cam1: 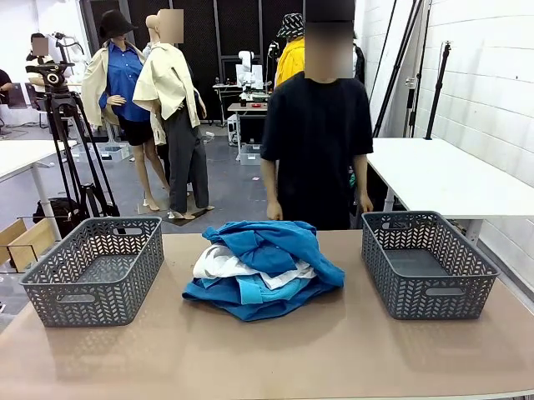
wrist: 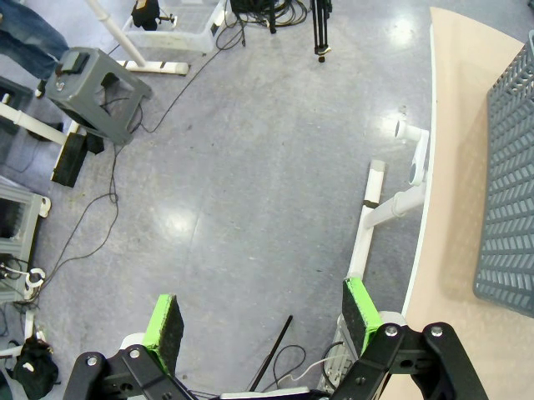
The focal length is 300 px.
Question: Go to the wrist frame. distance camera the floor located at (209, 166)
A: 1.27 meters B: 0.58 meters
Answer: A

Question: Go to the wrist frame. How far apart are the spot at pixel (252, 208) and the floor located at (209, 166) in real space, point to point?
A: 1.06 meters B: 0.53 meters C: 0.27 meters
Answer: C

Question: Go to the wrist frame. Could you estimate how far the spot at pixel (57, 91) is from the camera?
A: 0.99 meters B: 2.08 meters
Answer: A

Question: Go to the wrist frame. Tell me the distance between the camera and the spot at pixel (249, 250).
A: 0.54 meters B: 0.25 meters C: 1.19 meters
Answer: C

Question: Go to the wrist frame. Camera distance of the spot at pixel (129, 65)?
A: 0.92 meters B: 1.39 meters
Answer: B

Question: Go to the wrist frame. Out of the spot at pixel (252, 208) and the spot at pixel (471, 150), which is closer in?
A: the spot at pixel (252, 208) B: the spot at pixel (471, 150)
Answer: B

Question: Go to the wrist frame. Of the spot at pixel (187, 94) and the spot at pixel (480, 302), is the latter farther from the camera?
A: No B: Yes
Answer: A

